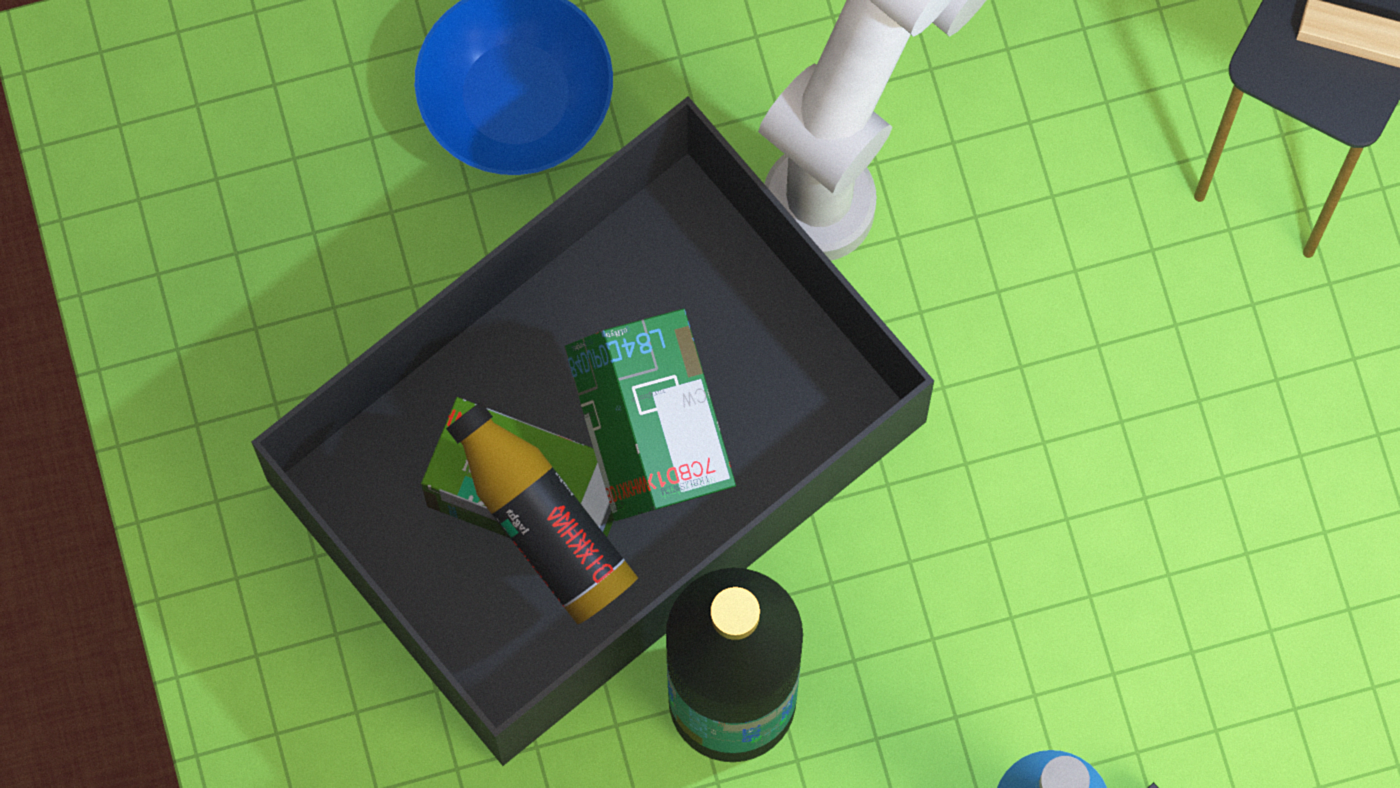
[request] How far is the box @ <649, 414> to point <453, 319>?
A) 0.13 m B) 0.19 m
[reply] B) 0.19 m
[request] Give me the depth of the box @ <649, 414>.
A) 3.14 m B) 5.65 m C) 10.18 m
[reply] A) 3.14 m
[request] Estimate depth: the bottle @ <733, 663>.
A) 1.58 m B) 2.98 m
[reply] B) 2.98 m
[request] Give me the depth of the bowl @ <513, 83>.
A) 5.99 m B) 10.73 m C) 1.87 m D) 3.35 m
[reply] D) 3.35 m
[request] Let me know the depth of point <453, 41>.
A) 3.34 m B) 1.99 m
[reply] A) 3.34 m
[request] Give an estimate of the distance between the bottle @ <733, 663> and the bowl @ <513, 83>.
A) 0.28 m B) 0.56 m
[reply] B) 0.56 m
